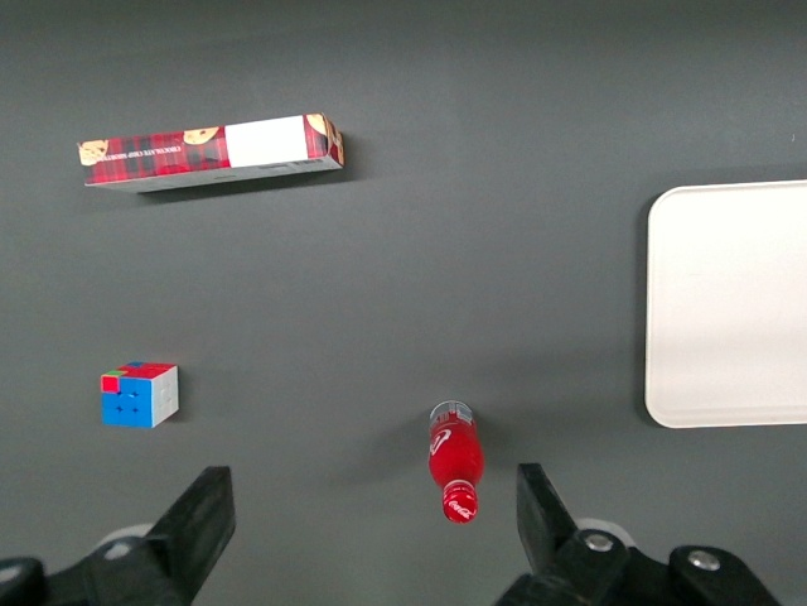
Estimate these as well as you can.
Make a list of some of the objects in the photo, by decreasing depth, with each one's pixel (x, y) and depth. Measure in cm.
- white tray: [726, 309], 53.4 cm
- Rubik's cube: [135, 393], 51.7 cm
- red cookie box: [305, 142], 44.6 cm
- red bottle: [455, 457], 43.8 cm

